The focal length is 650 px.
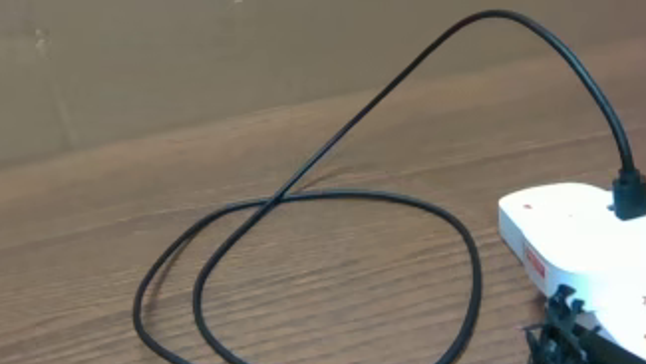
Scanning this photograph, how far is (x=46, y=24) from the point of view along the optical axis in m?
0.565

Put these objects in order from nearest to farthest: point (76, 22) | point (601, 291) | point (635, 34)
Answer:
1. point (601, 291)
2. point (76, 22)
3. point (635, 34)

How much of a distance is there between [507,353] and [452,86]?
0.320 meters

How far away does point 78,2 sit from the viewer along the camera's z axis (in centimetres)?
56.0

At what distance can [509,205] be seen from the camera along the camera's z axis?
1.318ft

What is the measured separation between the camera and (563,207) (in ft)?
1.282

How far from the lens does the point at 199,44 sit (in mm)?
598

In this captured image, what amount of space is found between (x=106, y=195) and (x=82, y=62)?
0.145m

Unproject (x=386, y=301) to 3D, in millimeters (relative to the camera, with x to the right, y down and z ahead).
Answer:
(34, 66, 383)

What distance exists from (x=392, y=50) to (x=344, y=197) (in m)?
0.213

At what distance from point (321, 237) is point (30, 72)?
0.343 metres

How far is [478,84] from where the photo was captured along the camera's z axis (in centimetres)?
60.8

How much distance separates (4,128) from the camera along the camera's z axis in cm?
60.4

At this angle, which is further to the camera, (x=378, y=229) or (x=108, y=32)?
(x=108, y=32)

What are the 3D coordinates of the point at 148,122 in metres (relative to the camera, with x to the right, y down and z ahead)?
(-0.175, -0.059, 0.627)

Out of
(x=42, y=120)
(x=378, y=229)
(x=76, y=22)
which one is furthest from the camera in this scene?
(x=42, y=120)

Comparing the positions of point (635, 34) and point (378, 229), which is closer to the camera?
point (378, 229)

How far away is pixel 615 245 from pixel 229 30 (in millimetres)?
393

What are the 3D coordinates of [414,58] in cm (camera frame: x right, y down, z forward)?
(8.7, -12.1, 64.0)

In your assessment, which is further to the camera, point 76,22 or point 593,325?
point 76,22

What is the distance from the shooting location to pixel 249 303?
395mm

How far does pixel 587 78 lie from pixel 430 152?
0.651ft

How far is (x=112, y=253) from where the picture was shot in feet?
1.505
